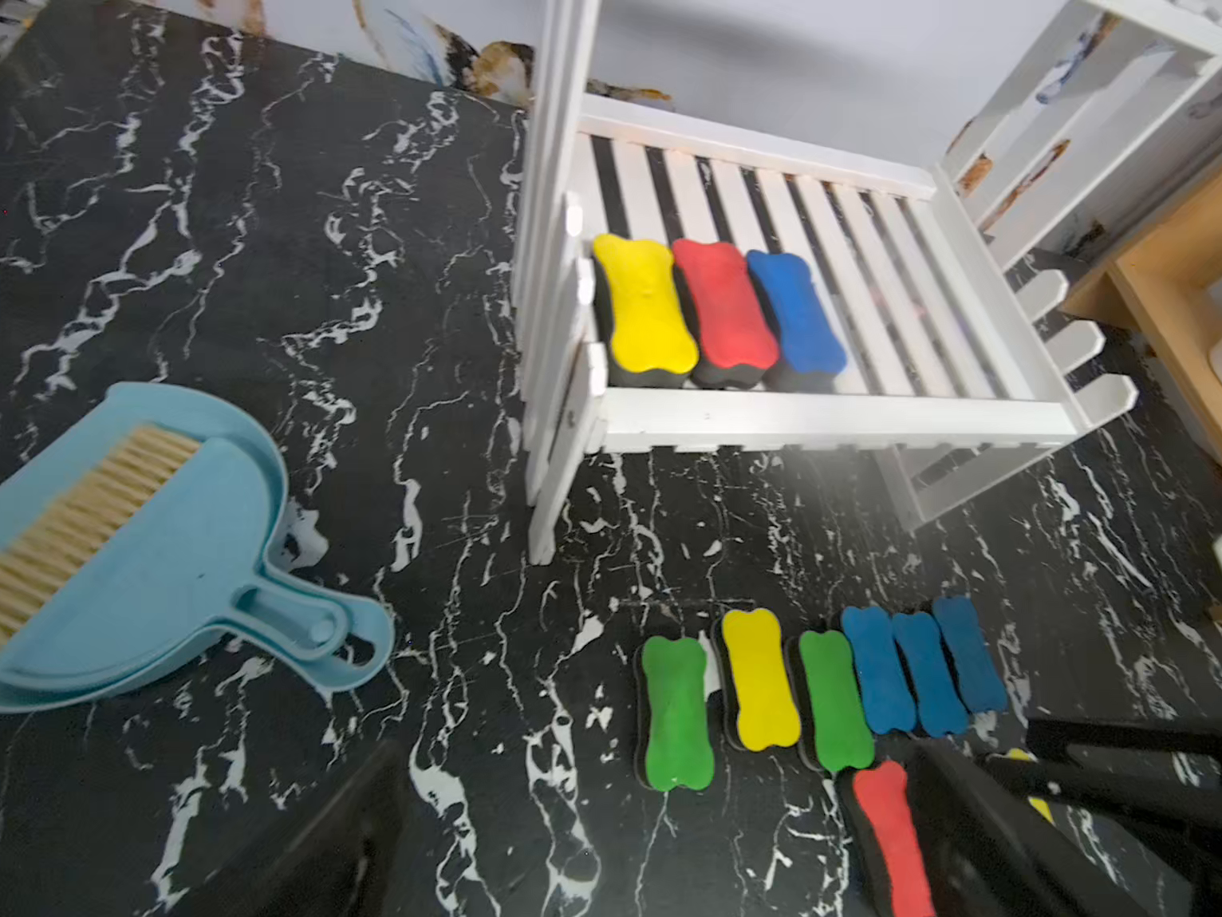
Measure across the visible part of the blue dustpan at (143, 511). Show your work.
Physical size ≈ 14.8 cm
Edge pixels: (136, 384), (154, 679)
Size in the image = √((154 − 136)² + (679 − 384)²) = 296 px
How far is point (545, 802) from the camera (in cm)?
26.5
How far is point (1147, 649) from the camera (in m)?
0.44
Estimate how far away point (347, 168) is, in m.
0.41
